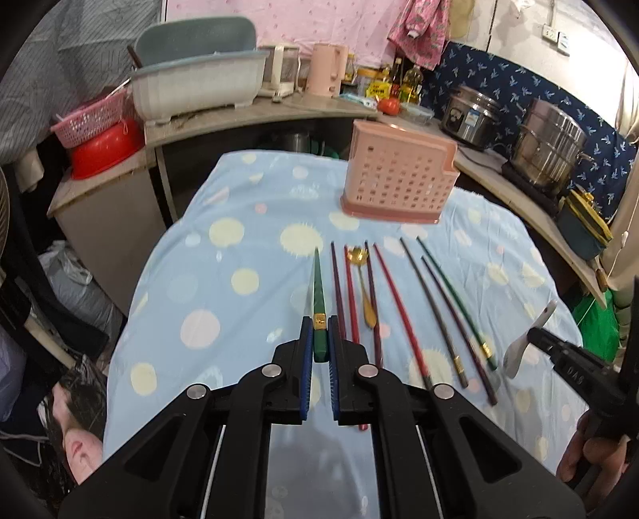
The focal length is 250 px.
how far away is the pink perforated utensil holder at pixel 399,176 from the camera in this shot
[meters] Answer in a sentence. That's 0.349 metres.
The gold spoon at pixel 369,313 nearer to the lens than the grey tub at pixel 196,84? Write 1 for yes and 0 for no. 1
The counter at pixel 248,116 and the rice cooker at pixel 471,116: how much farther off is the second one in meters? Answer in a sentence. The rice cooker at pixel 471,116 is farther by 0.198 metres.
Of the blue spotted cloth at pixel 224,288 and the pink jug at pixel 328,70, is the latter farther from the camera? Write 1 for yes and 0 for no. 1
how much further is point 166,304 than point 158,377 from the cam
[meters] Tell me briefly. About 0.060 metres.
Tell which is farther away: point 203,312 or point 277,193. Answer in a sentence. Point 277,193 lies farther out.
